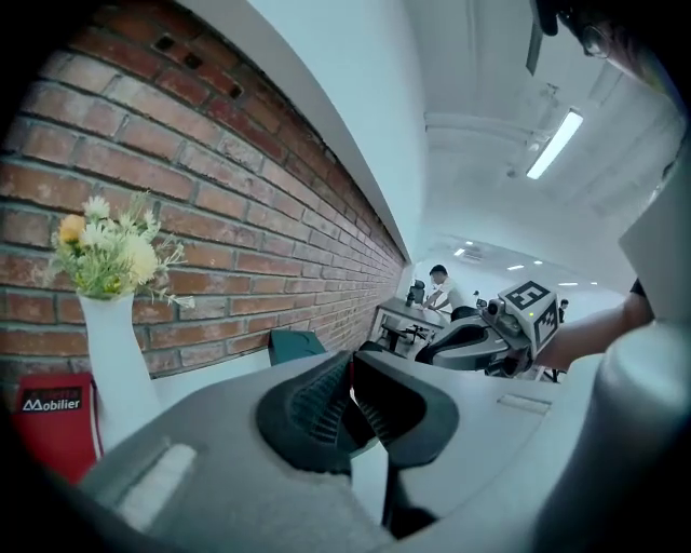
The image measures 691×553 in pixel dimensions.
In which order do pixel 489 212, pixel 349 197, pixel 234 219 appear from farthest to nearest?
pixel 489 212 > pixel 349 197 > pixel 234 219

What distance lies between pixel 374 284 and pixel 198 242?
1310 millimetres

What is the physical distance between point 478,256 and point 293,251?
582.9 cm

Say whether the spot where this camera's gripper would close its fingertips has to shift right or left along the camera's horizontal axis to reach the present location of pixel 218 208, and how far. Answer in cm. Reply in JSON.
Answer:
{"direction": "left", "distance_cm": 27.8}

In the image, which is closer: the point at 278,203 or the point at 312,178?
the point at 278,203

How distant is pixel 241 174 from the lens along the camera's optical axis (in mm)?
291

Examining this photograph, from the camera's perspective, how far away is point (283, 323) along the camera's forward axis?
539 millimetres

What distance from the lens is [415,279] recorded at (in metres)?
3.28

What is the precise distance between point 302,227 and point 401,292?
272.0cm

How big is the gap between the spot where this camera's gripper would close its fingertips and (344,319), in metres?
0.95

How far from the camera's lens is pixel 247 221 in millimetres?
344

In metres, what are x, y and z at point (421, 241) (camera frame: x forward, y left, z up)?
(2.769, -1.321, 0.571)

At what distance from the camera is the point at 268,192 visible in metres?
0.37

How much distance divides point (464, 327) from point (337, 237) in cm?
60.0

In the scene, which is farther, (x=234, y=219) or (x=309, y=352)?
(x=309, y=352)

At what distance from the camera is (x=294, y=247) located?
19.87 inches

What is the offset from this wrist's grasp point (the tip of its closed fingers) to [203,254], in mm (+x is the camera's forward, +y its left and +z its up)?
(160, 306, 92)

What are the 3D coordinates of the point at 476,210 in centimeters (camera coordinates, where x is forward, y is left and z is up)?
(239.6, -232.1, 114.0)

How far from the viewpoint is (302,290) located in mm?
593

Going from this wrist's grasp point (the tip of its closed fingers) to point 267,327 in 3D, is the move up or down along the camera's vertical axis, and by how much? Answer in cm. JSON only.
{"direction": "down", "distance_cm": 12.2}

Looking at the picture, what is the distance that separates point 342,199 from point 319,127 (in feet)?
1.06

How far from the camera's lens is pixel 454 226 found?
8.401 feet

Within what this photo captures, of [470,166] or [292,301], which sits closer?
[292,301]

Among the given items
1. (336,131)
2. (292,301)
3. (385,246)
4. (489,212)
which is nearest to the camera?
(336,131)

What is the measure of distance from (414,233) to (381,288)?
0.89 m

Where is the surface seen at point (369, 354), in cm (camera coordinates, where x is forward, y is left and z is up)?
(10.2, -1.4, -5.5)

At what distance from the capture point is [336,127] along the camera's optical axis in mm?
350
